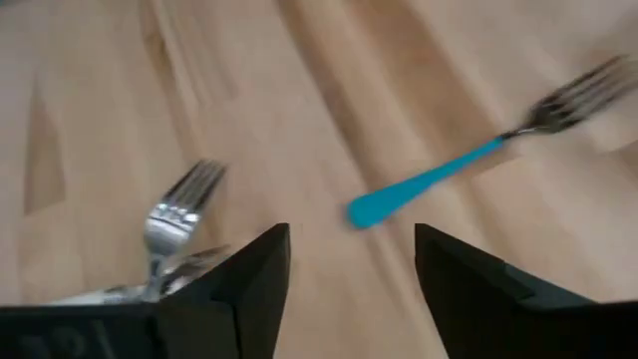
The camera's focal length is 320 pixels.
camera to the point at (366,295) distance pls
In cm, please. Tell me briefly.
Roughly 17.4 cm from the viewpoint.
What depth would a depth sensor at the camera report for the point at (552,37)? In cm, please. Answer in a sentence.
It's about 20.4 cm away.
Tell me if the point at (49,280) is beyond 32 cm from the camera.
Nope.
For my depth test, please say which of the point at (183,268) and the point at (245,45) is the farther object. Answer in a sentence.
That's the point at (245,45).
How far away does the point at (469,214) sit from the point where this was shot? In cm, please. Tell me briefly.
17.9 cm, roughly.
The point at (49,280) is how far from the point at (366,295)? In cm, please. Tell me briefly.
About 19.6 cm.
